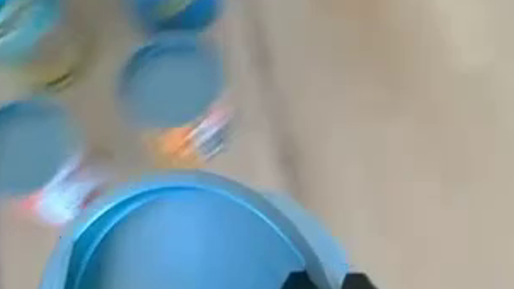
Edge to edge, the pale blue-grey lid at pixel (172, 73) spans 7 centimeters.
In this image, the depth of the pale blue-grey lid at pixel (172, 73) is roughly 34 centimeters.
